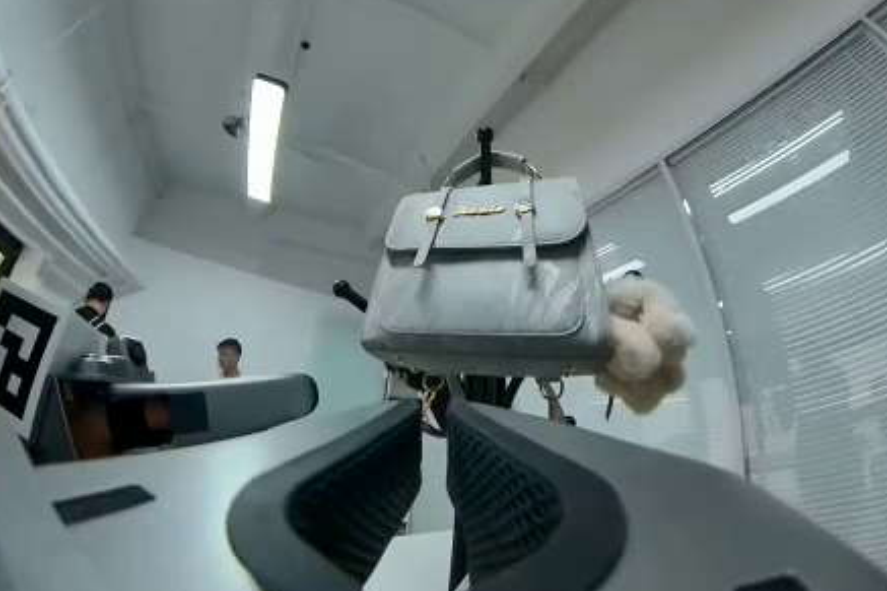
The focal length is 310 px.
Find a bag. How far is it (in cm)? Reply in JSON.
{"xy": [486, 291], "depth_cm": 23.3}
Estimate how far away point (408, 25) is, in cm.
166.9
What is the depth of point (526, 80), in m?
1.944
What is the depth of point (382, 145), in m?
2.588
